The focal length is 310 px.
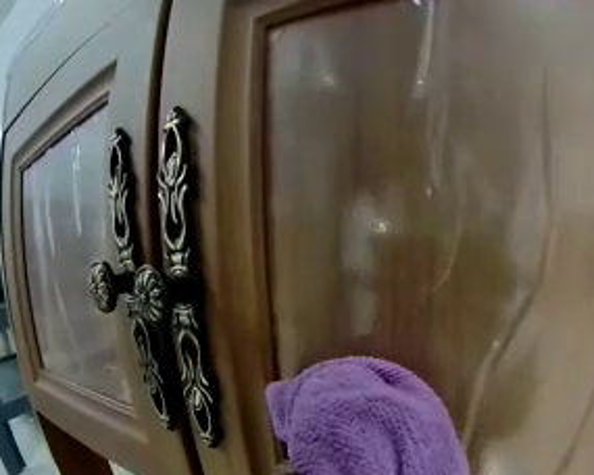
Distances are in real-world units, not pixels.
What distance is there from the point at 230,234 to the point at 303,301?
37 millimetres

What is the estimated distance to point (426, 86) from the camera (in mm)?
92

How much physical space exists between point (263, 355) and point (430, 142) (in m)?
0.095

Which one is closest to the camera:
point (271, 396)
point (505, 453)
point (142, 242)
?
point (505, 453)

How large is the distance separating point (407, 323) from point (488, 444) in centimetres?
5.2

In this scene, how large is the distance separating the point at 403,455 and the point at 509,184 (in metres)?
0.080

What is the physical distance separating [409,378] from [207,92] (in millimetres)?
129

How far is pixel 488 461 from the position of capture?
0.074 m

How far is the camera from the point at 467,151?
85 mm

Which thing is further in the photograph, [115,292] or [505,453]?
[115,292]

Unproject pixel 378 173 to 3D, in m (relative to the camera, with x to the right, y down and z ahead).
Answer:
(0.025, -0.021, 0.099)

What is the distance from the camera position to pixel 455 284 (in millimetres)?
86

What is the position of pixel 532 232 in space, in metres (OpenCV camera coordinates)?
(0.066, -0.005, 0.075)

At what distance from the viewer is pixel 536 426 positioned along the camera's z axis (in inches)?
2.67

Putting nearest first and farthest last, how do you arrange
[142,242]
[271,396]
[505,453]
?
1. [505,453]
2. [271,396]
3. [142,242]

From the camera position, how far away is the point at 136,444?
16.3 cm

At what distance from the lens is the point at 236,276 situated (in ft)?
0.395

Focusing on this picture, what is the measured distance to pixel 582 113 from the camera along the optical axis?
68 millimetres

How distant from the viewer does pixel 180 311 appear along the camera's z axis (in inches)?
5.03

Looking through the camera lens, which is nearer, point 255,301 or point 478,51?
point 478,51

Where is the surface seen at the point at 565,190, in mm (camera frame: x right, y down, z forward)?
(73, -18, 70)

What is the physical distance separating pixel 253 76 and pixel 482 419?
5.82 inches

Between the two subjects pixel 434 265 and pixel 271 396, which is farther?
pixel 271 396
